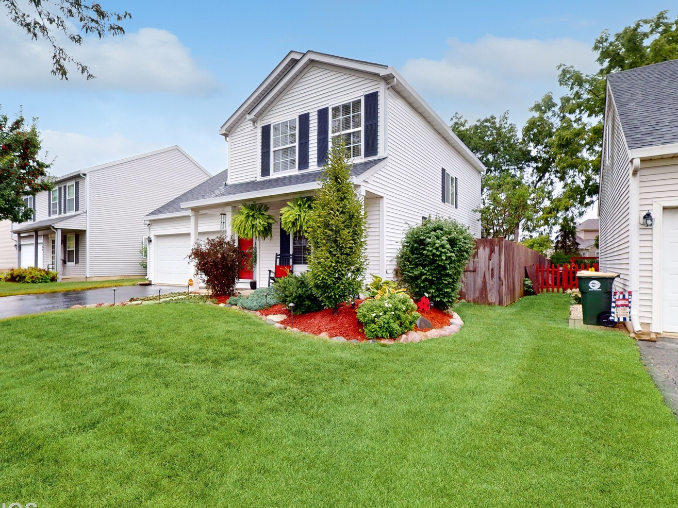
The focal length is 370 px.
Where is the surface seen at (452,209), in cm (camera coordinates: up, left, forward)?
(174, -442, 1512)

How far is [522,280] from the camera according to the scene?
1343cm

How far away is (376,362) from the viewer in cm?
501

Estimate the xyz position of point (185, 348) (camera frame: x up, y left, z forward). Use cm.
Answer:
(-136, 224, 521)

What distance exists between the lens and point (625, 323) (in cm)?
769

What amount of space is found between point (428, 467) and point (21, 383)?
4342 millimetres

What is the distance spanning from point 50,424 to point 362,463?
2.69 meters

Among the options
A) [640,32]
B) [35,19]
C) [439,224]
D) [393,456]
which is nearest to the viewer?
[393,456]

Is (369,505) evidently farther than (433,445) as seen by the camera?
No

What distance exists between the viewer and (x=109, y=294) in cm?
1200

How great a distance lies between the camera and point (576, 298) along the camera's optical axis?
10.9m

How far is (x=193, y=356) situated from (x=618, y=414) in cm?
474

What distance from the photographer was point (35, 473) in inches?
94.6

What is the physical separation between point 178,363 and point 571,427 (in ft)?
13.9

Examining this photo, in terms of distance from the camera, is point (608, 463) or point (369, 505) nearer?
point (369, 505)

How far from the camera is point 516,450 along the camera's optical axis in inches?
116

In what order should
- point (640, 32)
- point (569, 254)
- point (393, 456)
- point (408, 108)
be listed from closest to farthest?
point (393, 456), point (408, 108), point (640, 32), point (569, 254)

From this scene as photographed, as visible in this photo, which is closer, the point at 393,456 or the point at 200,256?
the point at 393,456

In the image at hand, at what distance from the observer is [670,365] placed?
5331mm

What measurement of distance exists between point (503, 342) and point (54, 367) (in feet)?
21.2

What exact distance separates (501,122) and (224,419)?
28.2 m

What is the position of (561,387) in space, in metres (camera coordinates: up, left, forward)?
(-1.47, -2.43, 4.26)

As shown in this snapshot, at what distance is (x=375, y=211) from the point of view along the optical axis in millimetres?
9719
